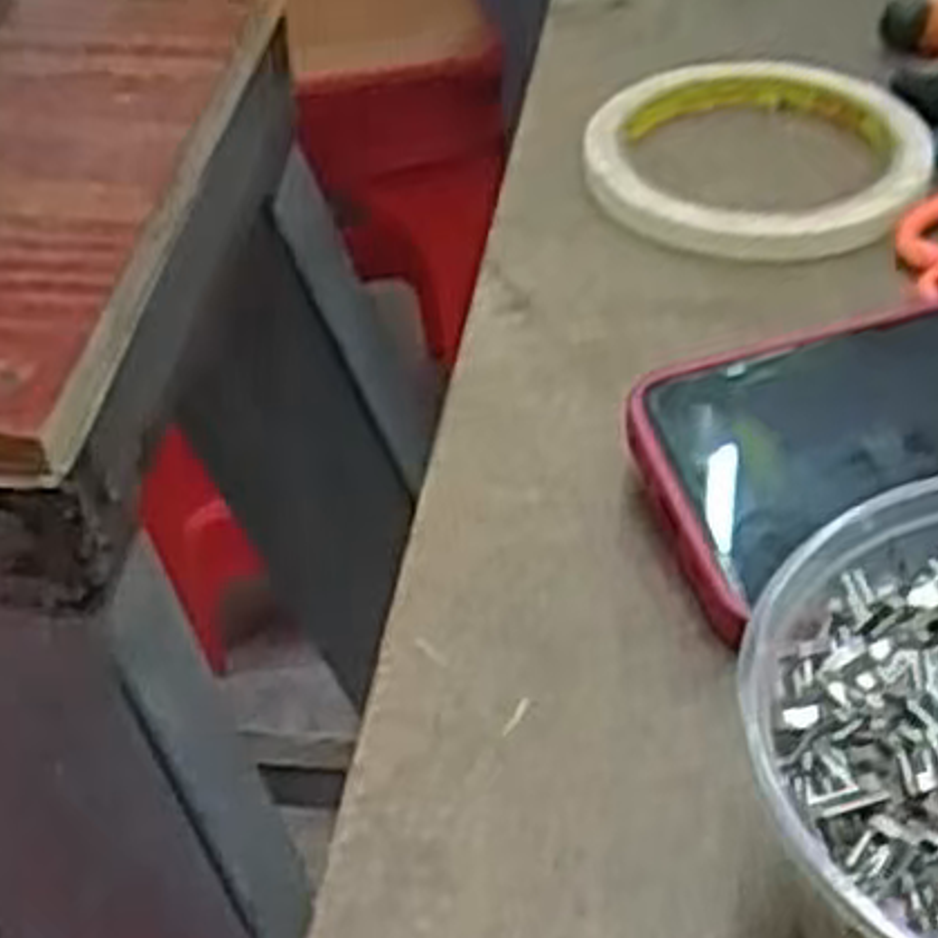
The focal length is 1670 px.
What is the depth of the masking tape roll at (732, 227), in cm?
48.4
